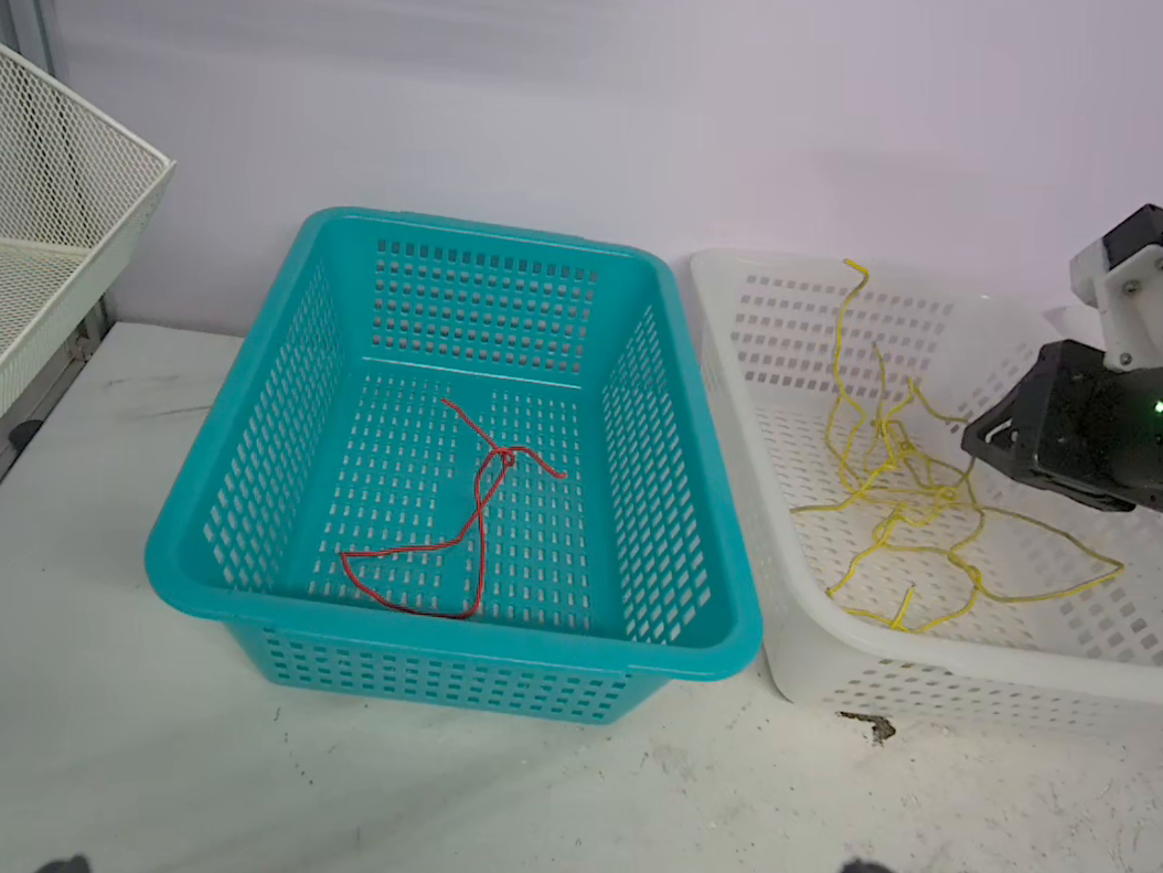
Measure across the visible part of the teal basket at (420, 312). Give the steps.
Actual size ≈ 26.1 cm
Opposite edges: (202, 429), (731, 501)
Size in pixels = √((731 - 202)² + (501 - 429)²) = 534 px
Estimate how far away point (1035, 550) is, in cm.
48.9
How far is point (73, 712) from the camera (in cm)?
36.7
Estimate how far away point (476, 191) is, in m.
0.554
